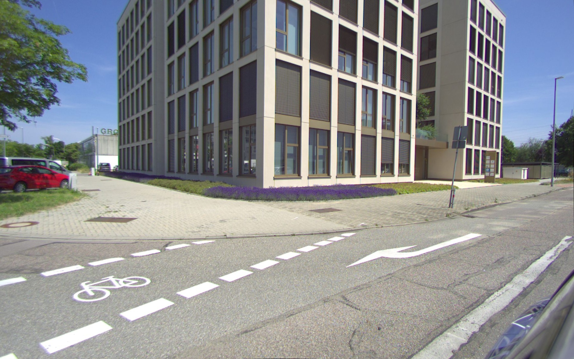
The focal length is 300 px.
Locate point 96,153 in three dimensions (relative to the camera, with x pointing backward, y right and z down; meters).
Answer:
(-61.74, -38.82, -4.60)

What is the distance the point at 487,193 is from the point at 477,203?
7.14 metres

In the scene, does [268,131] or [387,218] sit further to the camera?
[268,131]

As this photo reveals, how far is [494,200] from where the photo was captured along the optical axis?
15.1 metres

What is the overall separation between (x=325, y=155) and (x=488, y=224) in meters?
12.1

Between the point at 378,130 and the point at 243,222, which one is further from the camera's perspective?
the point at 378,130

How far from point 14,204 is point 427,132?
35.7 m

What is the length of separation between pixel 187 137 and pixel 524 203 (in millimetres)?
22809

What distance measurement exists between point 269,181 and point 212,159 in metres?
7.67

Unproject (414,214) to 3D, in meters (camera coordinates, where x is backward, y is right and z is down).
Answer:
(-11.02, 4.87, 1.38)

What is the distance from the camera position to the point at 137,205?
11090 mm

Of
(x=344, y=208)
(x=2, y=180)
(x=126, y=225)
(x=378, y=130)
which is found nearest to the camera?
(x=126, y=225)

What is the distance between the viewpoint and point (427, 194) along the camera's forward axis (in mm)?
18299

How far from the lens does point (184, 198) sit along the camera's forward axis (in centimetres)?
1331

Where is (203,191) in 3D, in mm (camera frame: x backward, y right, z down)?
(-14360, -3863, 704)

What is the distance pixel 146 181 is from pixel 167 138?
26.0 ft

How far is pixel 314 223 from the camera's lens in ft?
29.1

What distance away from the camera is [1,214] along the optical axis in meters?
8.84

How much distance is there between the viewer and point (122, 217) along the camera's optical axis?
8968mm

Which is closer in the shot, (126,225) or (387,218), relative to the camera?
(126,225)

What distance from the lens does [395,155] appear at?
25.0 metres

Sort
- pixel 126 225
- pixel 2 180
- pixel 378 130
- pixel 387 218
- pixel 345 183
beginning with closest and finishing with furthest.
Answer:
pixel 126 225
pixel 387 218
pixel 2 180
pixel 345 183
pixel 378 130

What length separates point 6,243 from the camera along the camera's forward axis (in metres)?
6.11
